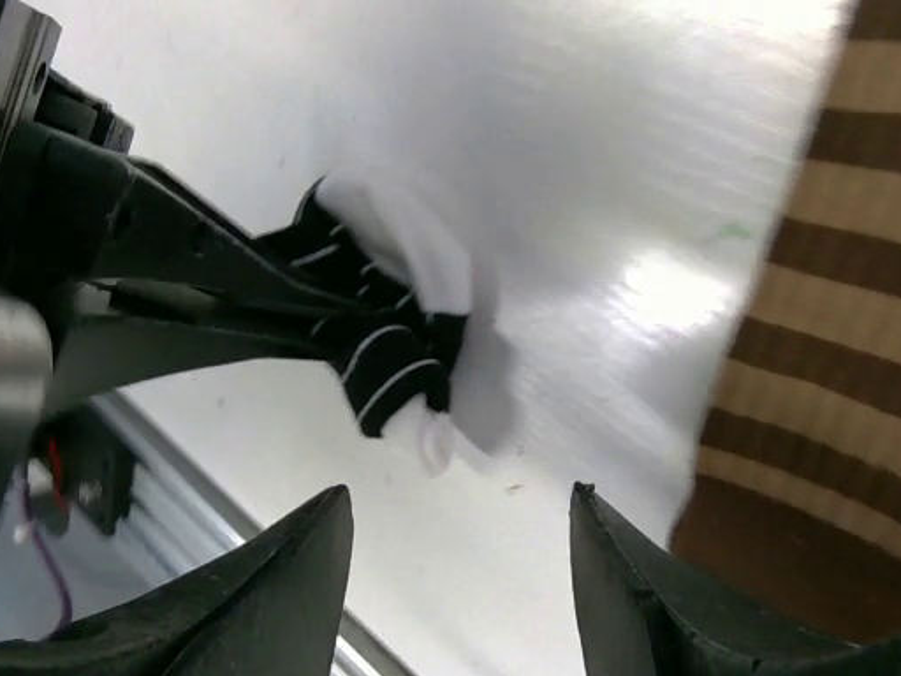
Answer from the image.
how far from the striped fabric located at <861, 500> are the gripper tips right now
Answer in a sentence. Measured from the fingertips, the striped fabric located at <861, 500> is 97 millimetres away.
